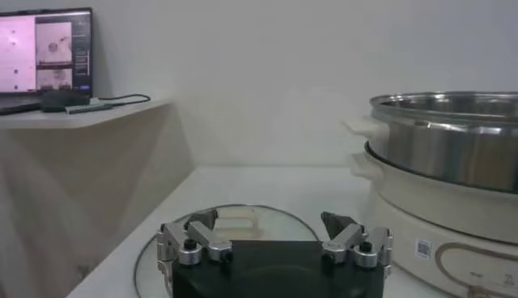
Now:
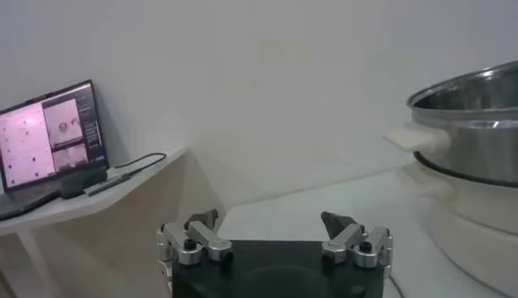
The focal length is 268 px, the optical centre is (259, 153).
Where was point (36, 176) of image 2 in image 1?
[15, 88]
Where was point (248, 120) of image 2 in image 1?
[236, 87]
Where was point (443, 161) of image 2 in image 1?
[380, 149]
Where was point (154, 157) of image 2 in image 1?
[139, 98]
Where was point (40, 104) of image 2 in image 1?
[33, 17]
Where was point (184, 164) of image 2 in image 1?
[166, 113]
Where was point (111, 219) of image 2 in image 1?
[82, 150]
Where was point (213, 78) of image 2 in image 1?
[212, 39]
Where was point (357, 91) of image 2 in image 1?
[340, 87]
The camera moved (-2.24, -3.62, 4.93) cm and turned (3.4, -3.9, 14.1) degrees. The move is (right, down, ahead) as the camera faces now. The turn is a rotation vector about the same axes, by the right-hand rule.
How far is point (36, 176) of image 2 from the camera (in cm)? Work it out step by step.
Same point in image 1: (15, 88)
Lens distortion: small
With the camera's turn undone = (15, 88) rotated by (-3.4, 3.9, -14.1) degrees = (42, 163)
Shift in y = 163 - 176 = -13 px
Pixels from centre = 163 - 153 = 10 px
Depth = (focal length * move down - pixels from centre * move ahead) / shift = (268 * (-3.62) - 10 * 4.93) / (-13) = (-970.16 - 49.3) / (-13) = -1019.46 / (-13) = 78.4 cm
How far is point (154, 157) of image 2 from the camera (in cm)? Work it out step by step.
Same point in image 1: (139, 98)
Lens distortion: small
With the camera's turn undone = (139, 98) rotated by (-3.4, 3.9, -14.1) degrees = (153, 143)
Shift in y = 143 - 157 = -14 px
Pixels from centre = 143 - 153 = -10 px
Depth = (focal length * move down - pixels from centre * move ahead) / shift = (268 * (-3.62) - (-10) * 4.93) / (-14) = (-970.16 - (-49.3)) / (-14) = -920.86 / (-14) = 65.8 cm
